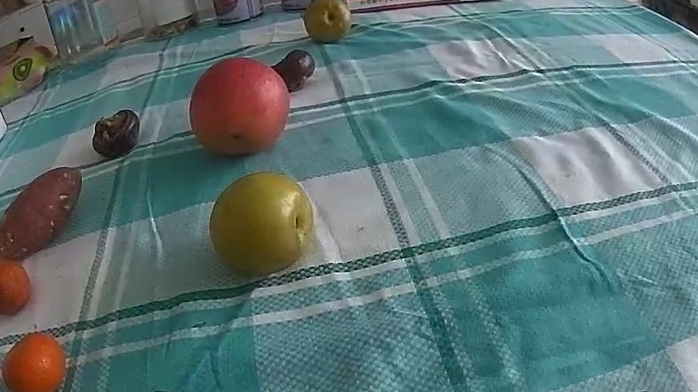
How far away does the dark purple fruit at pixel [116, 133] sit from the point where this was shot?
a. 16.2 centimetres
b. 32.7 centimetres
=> b
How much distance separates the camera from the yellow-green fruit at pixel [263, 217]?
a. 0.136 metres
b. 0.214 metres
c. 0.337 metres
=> b
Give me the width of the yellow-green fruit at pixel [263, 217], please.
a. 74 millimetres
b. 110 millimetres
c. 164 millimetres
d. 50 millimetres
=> d
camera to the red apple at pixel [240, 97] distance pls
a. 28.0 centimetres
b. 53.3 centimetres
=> a
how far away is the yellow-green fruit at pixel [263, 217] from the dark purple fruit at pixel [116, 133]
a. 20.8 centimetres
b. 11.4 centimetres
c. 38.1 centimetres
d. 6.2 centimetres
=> a
